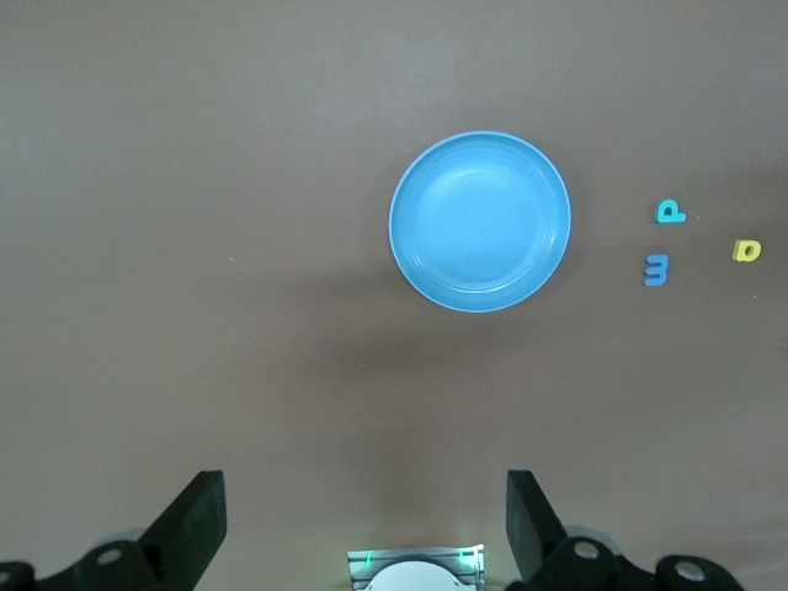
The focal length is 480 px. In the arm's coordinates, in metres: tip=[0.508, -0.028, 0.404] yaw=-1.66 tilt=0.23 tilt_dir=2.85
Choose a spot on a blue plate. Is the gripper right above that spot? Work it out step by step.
Blue plate: pixel (480, 221)
Spot straight below the gripper: (404, 250)
Error right in the picture ≈ 0.086 m
Error up in the picture ≈ 0.030 m
Picture right, in the arm's axes = (cos(yaw), sin(yaw)) = (cos(-1.66), sin(-1.66)) = (-0.089, -0.996)
Picture up, in the arm's axes = (-sin(yaw), cos(yaw)) = (0.996, -0.089)
Move = error right × picture right + error up × picture up = 0.086 × (-0.089, -0.996) + 0.030 × (0.996, -0.089) = (0.022, -0.088) m
Goal = tip + move = (0.508, -0.028) + (0.022, -0.088) = (0.530, -0.116) m
Length of the move = √(0.022² + (-0.088)²) = 0.091 m
Lined up (within 0.02 m)? 0.091 ≥ 0.02, so no
